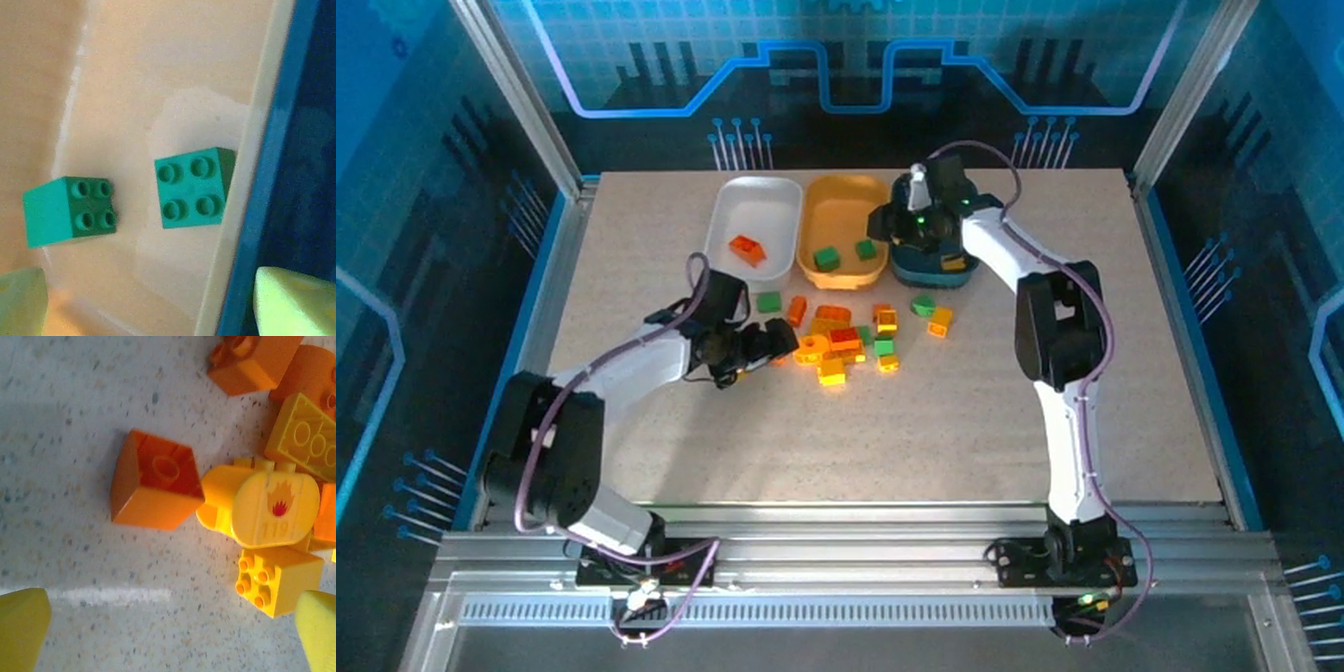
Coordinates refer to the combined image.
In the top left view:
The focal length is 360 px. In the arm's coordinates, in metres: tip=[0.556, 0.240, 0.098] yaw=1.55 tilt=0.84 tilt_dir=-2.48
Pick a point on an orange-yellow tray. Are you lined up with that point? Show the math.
Orange-yellow tray: pixel (152, 37)
Where the gripper would land, going straight down: (250, 253)
Gap right in the picture: about -0.047 m
Gap up in the picture: about 0.111 m
Picture right, in the arm's axes = (cos(yaw), sin(yaw)) = (cos(1.55), sin(1.55)) = (0.021, 1.000)
Picture up, in the arm's axes = (-sin(yaw), cos(yaw)) = (-1.000, 0.021)
Move = gap right * picture right + gap up * picture up = -0.047 * (0.021, 1.000) + 0.111 * (-1.000, 0.021) = (-0.112, -0.045) m
Target = tip + move = (0.556, 0.240) + (-0.112, -0.045) = (0.444, 0.195) m
Length of the move = sqrt((-0.112)^2 + (-0.045)^2) = 0.121 m
Lined up (within 0.02 m)? 0.121 >= 0.02, so no
